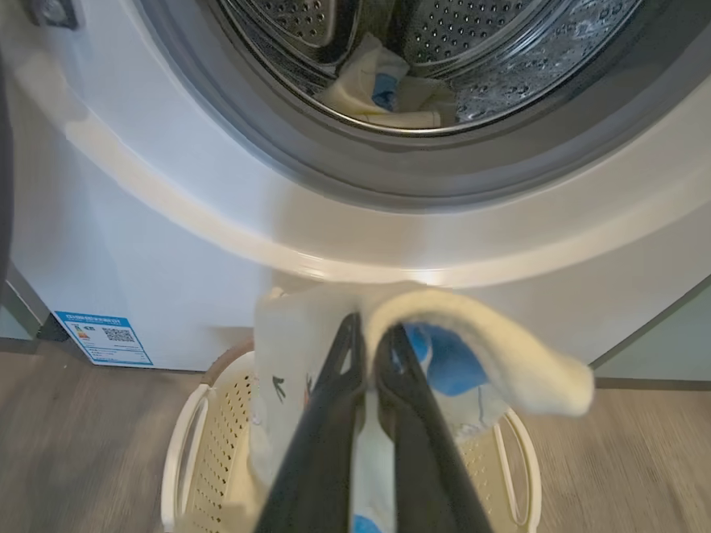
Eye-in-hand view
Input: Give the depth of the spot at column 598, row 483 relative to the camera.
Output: 496 mm
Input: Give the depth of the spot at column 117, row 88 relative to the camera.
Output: 228 mm
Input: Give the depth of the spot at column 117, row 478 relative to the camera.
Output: 428 mm
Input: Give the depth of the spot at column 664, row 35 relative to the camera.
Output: 220 mm
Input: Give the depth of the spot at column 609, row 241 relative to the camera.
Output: 302 mm
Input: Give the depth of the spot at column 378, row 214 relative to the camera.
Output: 303 mm
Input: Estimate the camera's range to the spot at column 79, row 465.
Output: 430 mm
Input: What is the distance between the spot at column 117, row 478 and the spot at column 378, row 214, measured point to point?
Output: 403 mm
